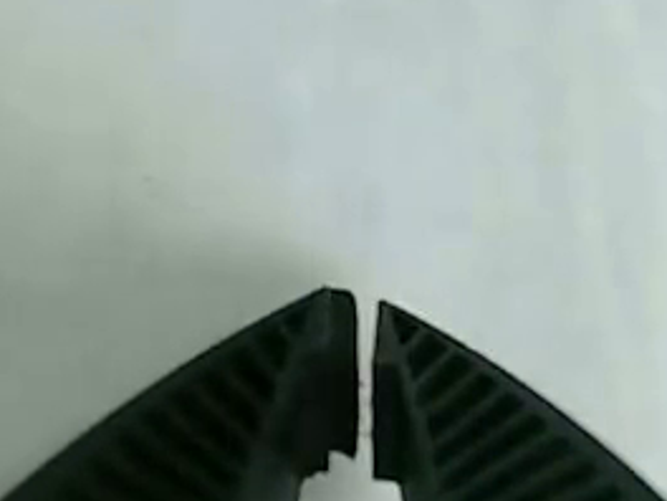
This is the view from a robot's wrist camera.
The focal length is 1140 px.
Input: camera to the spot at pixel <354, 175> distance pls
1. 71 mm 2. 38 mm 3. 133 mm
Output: 3. 133 mm
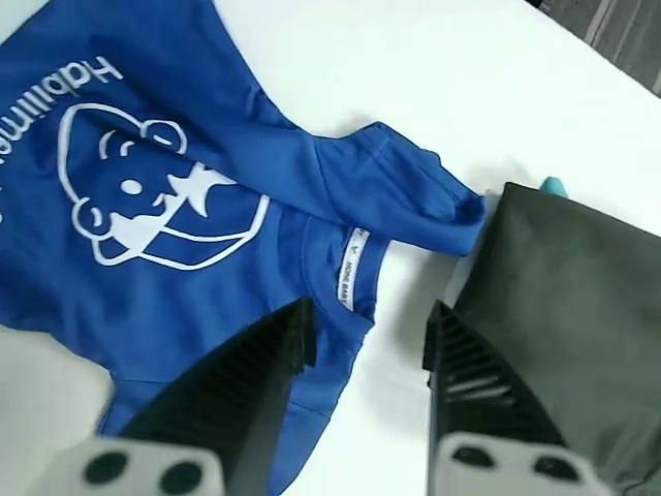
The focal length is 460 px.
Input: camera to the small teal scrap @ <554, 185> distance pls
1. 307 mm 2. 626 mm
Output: 1. 307 mm
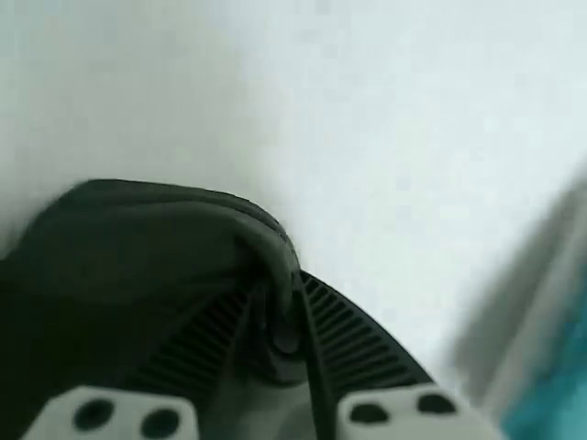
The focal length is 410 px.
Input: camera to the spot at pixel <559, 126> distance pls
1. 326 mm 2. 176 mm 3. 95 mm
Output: 2. 176 mm
